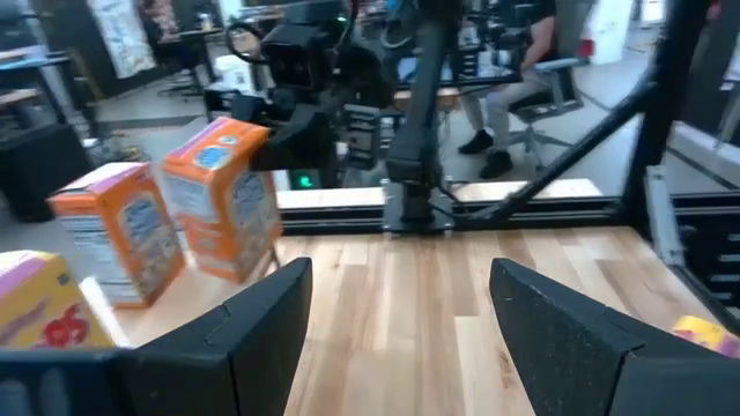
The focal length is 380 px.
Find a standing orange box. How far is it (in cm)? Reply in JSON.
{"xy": [116, 231], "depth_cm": 31.2}
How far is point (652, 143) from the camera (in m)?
0.568
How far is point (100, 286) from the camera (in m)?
0.342
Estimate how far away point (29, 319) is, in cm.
20.5
